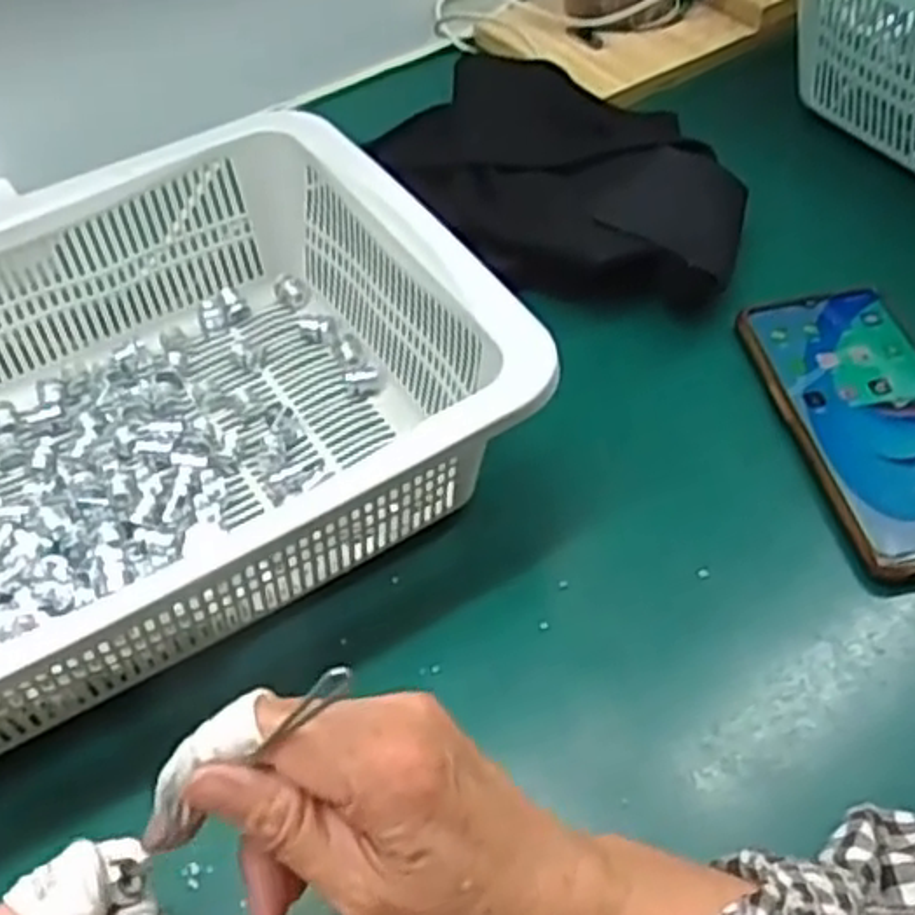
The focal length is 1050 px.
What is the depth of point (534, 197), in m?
0.545
